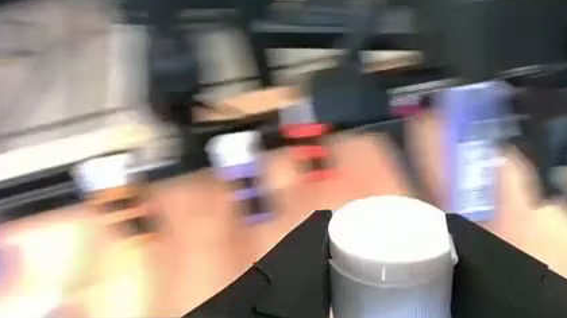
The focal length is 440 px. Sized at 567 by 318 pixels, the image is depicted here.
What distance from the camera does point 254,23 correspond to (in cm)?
82.0

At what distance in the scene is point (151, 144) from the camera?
2.074 feet

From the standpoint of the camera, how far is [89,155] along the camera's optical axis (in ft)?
2.198

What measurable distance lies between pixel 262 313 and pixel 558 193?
0.238 meters

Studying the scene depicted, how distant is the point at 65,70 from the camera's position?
3.691 m

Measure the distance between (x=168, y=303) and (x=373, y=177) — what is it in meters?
0.252

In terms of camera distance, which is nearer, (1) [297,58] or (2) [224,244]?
(2) [224,244]

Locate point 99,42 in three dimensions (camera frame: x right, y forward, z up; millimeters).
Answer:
(-1620, 4151, 1045)

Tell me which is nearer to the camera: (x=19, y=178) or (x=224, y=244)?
(x=224, y=244)

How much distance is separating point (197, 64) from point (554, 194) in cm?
38.7

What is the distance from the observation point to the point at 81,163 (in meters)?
0.652

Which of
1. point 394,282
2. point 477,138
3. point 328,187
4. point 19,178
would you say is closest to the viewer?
point 394,282

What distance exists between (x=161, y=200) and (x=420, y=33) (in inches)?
16.67

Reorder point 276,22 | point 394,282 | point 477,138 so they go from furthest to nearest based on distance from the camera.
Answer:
point 276,22 > point 477,138 > point 394,282

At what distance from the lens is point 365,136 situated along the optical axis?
575 millimetres

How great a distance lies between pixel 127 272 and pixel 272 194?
170 mm

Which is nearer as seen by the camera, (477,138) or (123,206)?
(477,138)

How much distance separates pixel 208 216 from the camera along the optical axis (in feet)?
1.696

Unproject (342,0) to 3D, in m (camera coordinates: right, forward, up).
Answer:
(0.104, 0.756, 0.278)

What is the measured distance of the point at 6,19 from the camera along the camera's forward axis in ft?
15.180

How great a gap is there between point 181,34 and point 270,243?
0.239 meters

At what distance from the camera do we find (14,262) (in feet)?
1.733

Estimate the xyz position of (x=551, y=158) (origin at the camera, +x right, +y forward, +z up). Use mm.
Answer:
(151, 228, 0)
